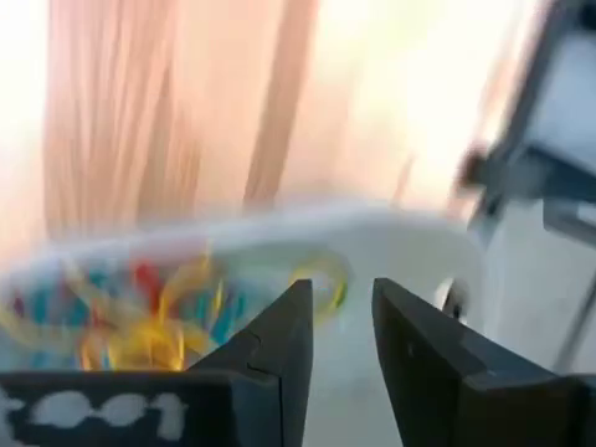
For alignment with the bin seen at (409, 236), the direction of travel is right.
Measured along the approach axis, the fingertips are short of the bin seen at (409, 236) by 124 millimetres.
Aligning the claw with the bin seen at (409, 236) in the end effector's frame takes 47 millimetres right and 30 millimetres down.
